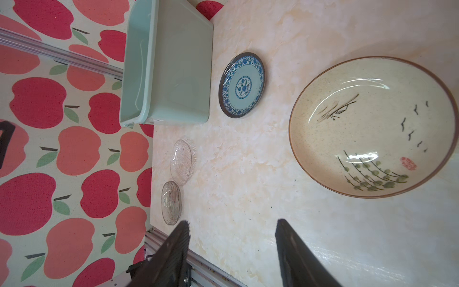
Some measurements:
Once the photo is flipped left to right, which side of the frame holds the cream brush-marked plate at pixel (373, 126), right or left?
Left
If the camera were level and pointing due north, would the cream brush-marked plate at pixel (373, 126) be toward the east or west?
East
